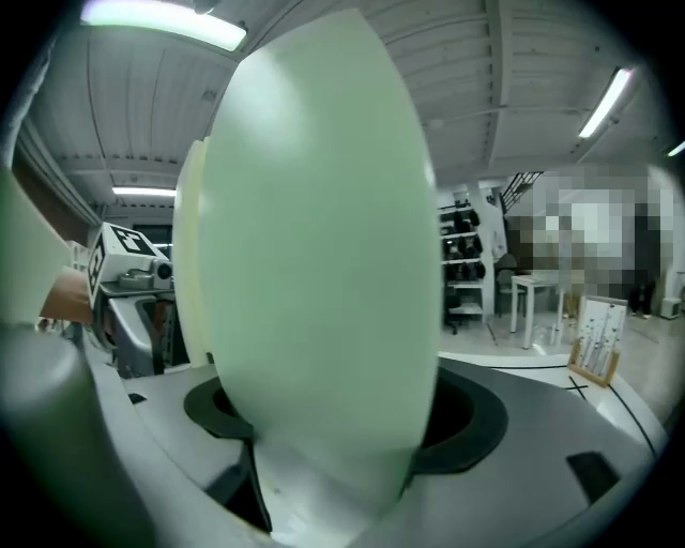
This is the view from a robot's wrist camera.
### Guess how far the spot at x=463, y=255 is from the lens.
Approximately 226.8cm.

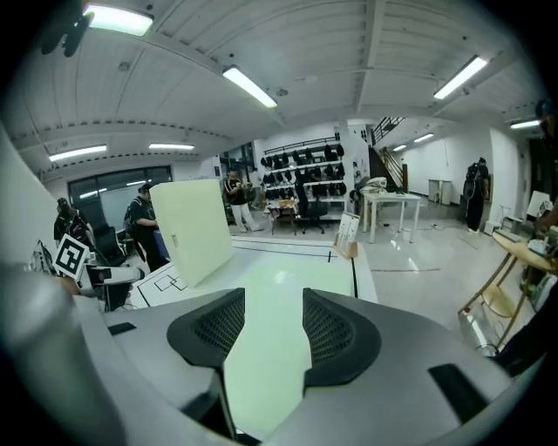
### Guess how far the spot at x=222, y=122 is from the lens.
Approximately 266.5cm.

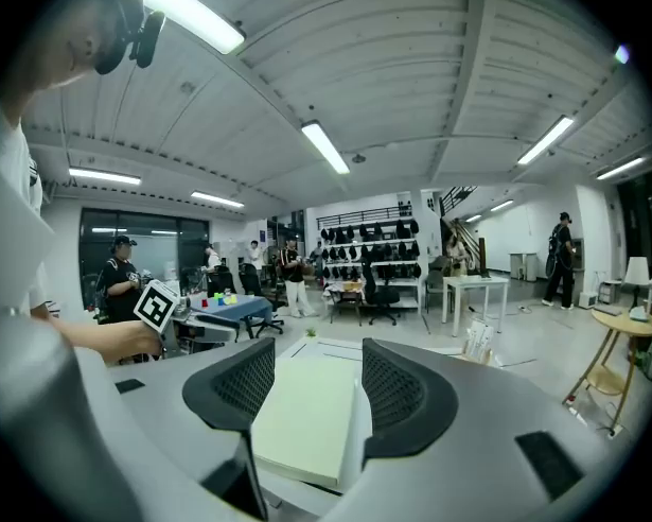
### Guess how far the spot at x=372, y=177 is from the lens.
Approximately 327.1cm.

